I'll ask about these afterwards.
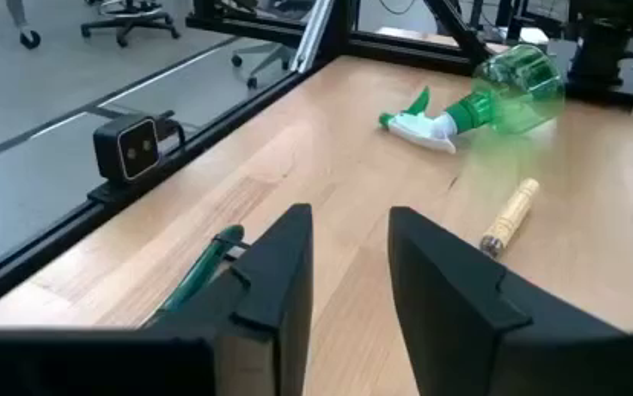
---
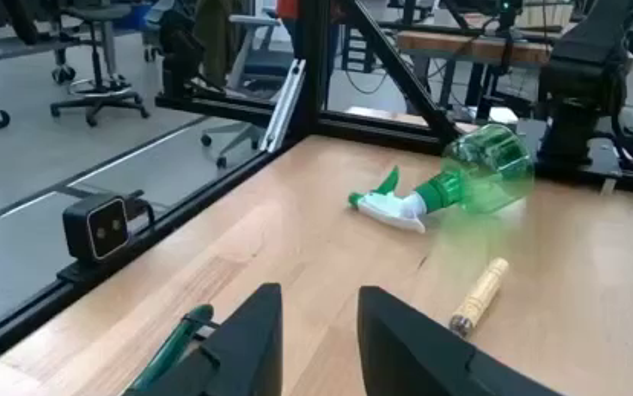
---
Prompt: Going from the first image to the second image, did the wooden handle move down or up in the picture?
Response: down

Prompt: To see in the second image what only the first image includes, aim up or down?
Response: down

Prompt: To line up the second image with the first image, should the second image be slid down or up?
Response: up

